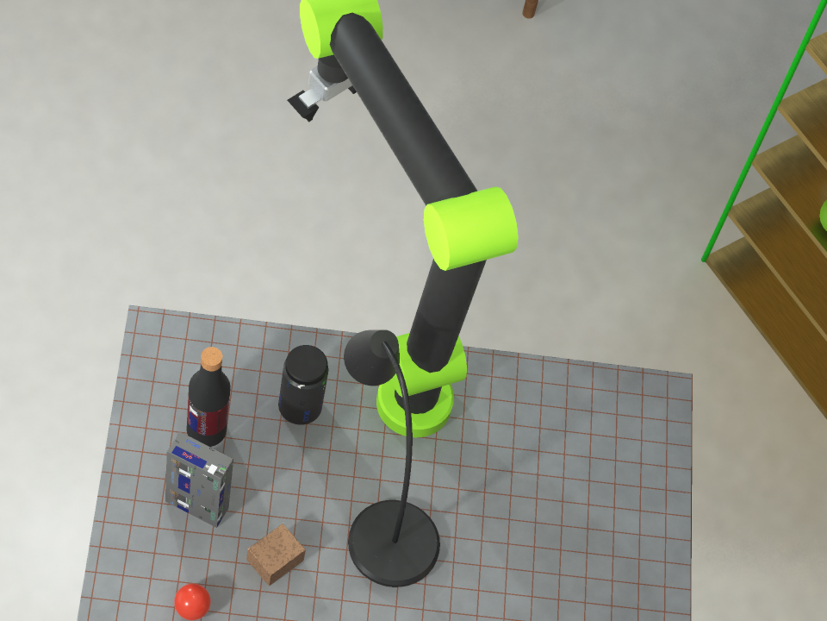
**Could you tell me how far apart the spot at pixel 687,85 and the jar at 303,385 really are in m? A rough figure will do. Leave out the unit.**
1.9

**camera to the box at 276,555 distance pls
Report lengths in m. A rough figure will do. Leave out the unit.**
3.0

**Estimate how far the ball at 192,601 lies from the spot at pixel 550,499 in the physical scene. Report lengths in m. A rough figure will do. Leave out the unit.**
0.6

